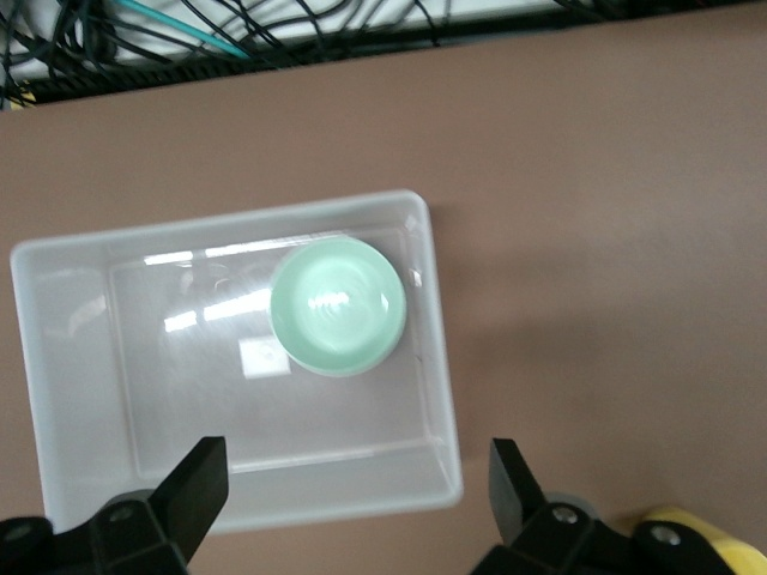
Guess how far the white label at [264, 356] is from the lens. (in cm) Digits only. 44.4
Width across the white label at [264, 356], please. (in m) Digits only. 0.045
